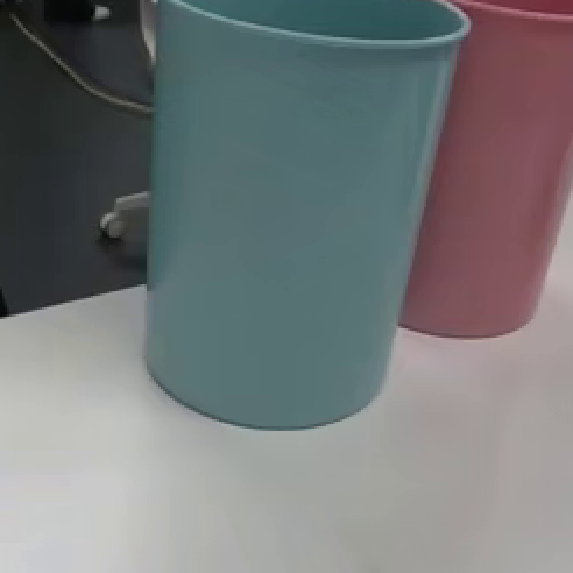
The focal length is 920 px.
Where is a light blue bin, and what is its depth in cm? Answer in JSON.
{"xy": [292, 164], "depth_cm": 39.5}
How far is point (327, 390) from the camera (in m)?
0.46
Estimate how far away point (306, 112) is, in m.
0.38
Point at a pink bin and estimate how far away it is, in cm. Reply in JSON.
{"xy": [525, 96], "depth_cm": 50.1}
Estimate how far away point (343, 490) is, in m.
0.43
